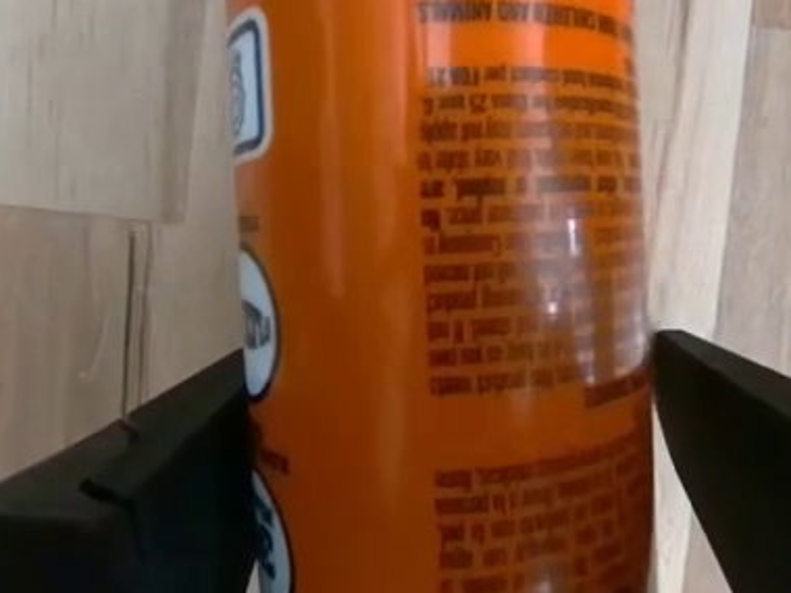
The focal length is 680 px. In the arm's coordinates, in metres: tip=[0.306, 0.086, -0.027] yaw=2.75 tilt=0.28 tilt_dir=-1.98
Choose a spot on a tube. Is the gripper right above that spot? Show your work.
Tube: at (440, 179)
Where the gripper would land: (491, 356)
Gap right in the image ≈ -0.009 m
Gap up in the image ≈ 0.028 m
Image right, in the arm's axes = (cos(yaw), sin(yaw)) = (cos(2.75), sin(2.75)) = (-0.924, 0.382)
Image up, in the arm's axes = (-sin(yaw), cos(yaw)) = (-0.382, -0.924)
Move = gap right × image right + gap up × image up = -0.009 × (-0.924, 0.382) + 0.028 × (-0.382, -0.924) = (-0.002, -0.029) m
Goal = tip + move = (0.306, 0.086) + (-0.002, -0.029) = (0.304, 0.057) m
Distance to move = √((-0.002)² + (-0.029)²) = 0.029 m
Lined up (within 0.02 m)? 0.029 ≥ 0.02, so no
